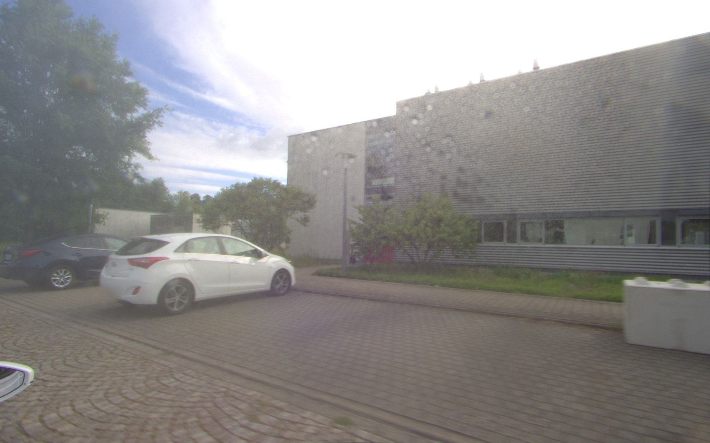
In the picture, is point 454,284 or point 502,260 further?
point 502,260

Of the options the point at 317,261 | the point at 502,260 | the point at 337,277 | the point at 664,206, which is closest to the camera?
the point at 337,277

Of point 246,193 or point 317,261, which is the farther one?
point 317,261

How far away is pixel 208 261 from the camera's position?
7.18 metres

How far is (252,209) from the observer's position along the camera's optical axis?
14.5 m

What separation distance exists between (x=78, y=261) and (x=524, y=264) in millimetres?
16040

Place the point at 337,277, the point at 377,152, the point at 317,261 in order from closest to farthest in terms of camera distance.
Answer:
1. the point at 337,277
2. the point at 317,261
3. the point at 377,152

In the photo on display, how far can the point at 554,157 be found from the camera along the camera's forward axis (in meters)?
15.4

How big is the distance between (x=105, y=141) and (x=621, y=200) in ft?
68.7

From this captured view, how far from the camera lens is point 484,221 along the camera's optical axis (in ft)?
55.7

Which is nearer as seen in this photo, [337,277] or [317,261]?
[337,277]

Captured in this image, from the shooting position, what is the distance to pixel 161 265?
6.45 metres

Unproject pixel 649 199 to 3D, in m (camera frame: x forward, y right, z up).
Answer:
(13.59, 11.03, 1.05)

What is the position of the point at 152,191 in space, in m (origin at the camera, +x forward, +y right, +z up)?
(52.33, -29.18, 5.16)

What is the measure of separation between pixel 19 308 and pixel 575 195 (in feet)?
58.2

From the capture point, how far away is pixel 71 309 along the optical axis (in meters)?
6.97

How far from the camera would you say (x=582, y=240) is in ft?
54.9

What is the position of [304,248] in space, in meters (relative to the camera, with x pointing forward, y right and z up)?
(22.99, -3.25, -1.25)

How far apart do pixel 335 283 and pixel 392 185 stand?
9972 mm

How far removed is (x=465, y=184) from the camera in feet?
57.3

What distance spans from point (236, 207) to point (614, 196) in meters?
15.2

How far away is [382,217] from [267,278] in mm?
6515

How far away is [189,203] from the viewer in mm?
72265
